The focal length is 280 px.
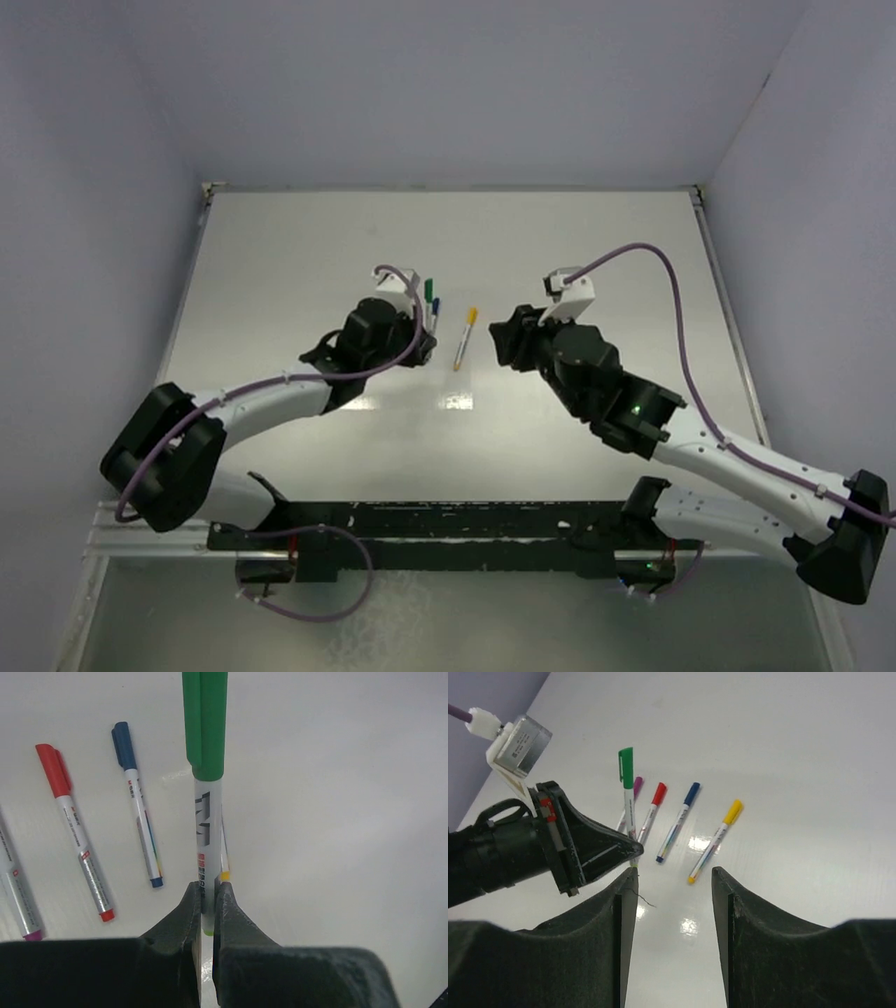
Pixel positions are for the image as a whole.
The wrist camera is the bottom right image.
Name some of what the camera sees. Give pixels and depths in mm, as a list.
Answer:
- yellow pen (716, 839): 398 mm

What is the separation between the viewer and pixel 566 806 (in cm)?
24.2

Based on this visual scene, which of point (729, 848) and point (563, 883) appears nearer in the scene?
point (563, 883)

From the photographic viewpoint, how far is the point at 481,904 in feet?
1.643

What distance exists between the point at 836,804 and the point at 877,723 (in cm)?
14.4

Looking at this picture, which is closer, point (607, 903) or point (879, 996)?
point (879, 996)

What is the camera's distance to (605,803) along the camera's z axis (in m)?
0.495

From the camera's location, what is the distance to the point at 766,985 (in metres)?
0.064

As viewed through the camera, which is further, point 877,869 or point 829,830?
point 829,830

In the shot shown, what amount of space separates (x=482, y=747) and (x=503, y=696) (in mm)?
140

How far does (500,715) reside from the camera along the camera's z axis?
0.671 meters

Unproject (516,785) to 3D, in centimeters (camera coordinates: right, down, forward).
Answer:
(-12.2, -4.5, 20.7)

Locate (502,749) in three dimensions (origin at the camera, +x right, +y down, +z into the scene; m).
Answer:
(-0.125, -0.067, 0.194)

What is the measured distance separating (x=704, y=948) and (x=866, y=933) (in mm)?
343

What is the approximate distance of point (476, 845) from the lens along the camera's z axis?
21.9 centimetres

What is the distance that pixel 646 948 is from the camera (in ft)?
1.231

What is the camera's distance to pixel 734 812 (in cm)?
40.3

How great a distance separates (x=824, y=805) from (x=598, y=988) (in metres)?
0.385
